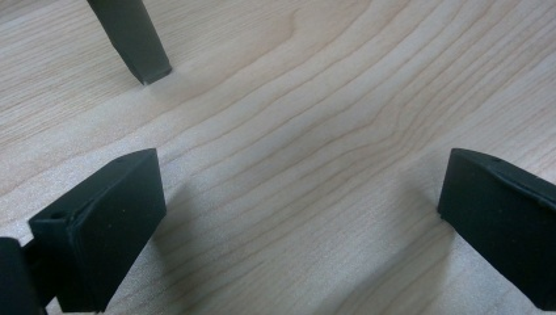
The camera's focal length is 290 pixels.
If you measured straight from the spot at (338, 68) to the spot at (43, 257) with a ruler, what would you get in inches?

Around 5.1 inches.

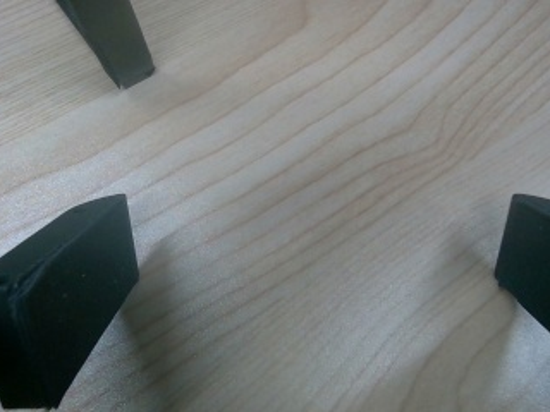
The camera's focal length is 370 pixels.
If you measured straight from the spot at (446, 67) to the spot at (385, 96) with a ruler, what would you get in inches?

Around 1.2 inches.

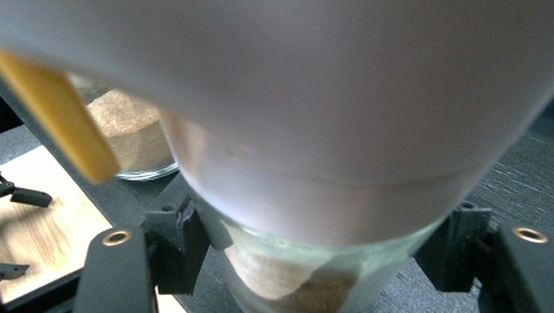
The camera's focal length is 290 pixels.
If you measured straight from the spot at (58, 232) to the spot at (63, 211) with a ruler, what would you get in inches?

Around 1.3 inches.

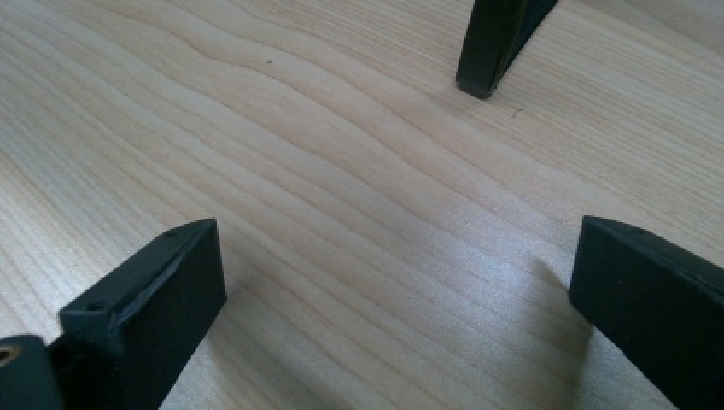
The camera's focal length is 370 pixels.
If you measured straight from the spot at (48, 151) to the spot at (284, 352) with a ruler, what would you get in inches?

Around 5.3 inches.

